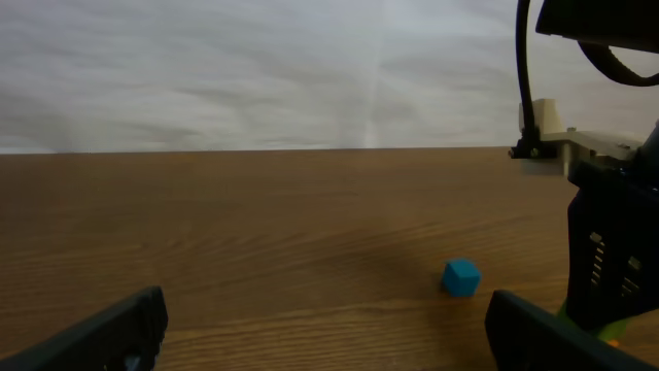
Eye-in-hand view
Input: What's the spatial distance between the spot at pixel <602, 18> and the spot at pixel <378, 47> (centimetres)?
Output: 46.7cm
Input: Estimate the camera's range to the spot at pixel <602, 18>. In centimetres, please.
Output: 16.0cm
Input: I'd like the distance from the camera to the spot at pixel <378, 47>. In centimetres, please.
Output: 59.6cm
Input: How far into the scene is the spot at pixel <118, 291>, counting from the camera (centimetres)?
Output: 31.7cm
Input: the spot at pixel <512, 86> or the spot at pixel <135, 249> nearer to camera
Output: the spot at pixel <135, 249>
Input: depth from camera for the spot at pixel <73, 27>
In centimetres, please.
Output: 48.3cm
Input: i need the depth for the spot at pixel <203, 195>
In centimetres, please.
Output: 48.0cm
